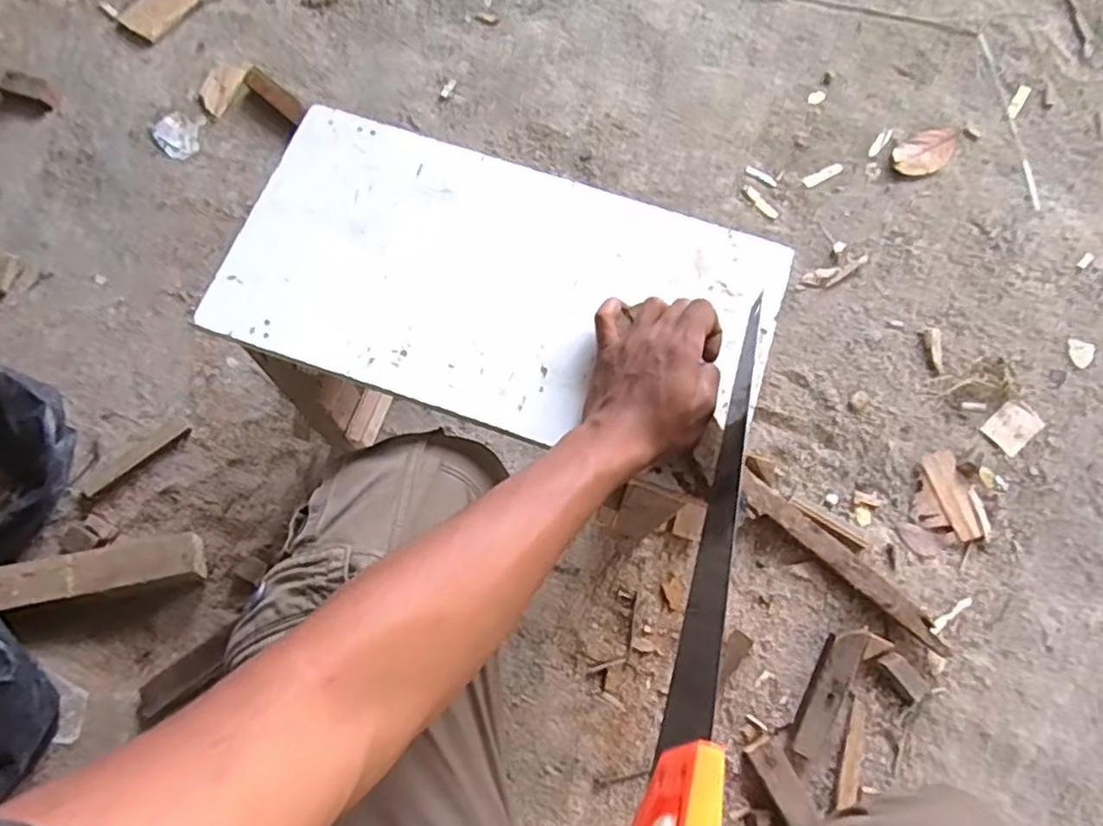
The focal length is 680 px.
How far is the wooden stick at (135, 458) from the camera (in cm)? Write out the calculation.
Endpoints: (80, 493), (186, 421)
Actual span ≈ 13.6 cm
Apparent span = √((186 − 80)² + (493 − 421)²) = 128 px
Distance = focal length × actual span ÷ apparent span = 680 × 13.6 ÷ 128 = 72.2 cm
